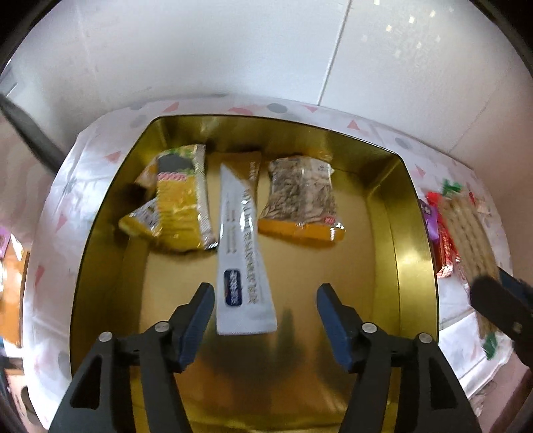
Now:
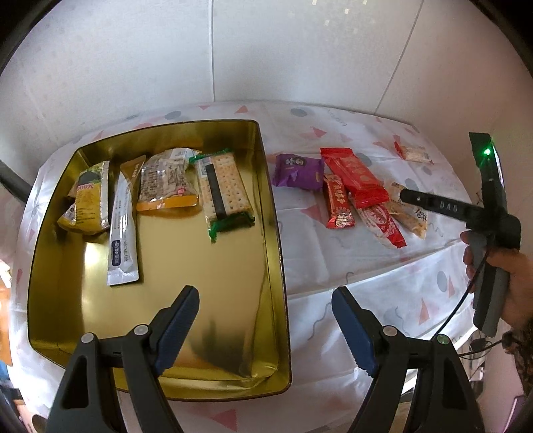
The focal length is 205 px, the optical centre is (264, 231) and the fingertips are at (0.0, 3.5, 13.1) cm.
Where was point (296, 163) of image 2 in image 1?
[426, 211]
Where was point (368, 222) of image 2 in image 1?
[460, 275]
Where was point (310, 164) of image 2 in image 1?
[433, 213]
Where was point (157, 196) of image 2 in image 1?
[294, 218]
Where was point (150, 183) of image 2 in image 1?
[285, 197]
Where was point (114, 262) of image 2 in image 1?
[230, 300]
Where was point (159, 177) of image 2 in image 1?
[300, 193]
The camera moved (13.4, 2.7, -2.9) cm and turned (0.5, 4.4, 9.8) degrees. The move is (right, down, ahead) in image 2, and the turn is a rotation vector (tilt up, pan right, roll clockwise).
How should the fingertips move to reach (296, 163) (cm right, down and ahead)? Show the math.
In image 1: (426, 211)
Lens distortion: too large to triangulate
Depth ≈ 23.2 cm
Right of the camera ≈ 3.8 cm
Down from the camera ≈ -8.1 cm
Offset = (right, down, depth) - fingertips = (3.8, -8.1, 23.2) - (0.0, 3.5, 13.1) = (3.8, -11.6, 10.1) cm
Would the fingertips close on that exact spot? no
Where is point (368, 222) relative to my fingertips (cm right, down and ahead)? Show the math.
In image 1: (460, 275)
Lens distortion: too large to triangulate
Depth ≈ 23.1 cm
Right of the camera ≈ 12.9 cm
Down from the camera ≈ -1.1 cm
Offset = (right, down, depth) - fingertips = (12.9, -1.1, 23.1) - (0.0, 3.5, 13.1) = (12.9, -4.6, 10.0) cm
Would the fingertips close on that exact spot? no
